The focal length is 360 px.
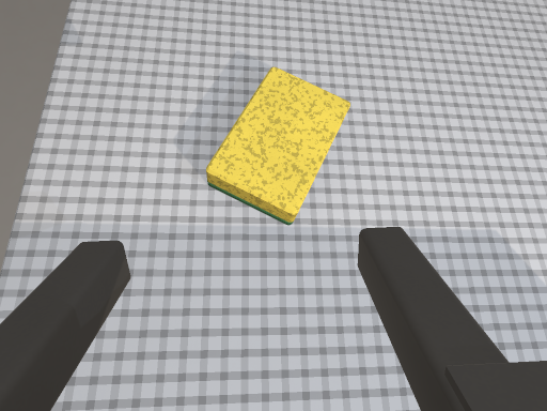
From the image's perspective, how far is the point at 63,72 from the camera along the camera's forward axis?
0.977 ft

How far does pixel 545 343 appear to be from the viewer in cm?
26.2

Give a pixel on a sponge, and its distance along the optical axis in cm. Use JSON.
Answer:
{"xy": [278, 145], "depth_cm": 26.6}

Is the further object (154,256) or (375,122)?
(375,122)

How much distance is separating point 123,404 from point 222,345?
6.7 centimetres

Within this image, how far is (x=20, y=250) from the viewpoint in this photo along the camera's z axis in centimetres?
24.2

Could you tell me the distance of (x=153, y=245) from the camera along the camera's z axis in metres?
0.254

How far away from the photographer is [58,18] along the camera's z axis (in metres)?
1.454

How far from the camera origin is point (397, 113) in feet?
1.064

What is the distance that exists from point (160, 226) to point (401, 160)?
0.672ft

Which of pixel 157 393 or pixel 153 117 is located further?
pixel 153 117

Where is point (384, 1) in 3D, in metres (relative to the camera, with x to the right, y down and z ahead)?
(0.117, -0.216, 0.378)

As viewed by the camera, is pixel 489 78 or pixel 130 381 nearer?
pixel 130 381

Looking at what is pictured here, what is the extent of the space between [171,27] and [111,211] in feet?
0.606

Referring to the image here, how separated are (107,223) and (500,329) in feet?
0.974

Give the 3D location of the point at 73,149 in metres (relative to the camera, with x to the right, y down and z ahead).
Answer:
(-0.154, -0.043, 0.273)

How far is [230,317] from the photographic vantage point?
242 mm

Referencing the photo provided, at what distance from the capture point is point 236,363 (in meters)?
0.232
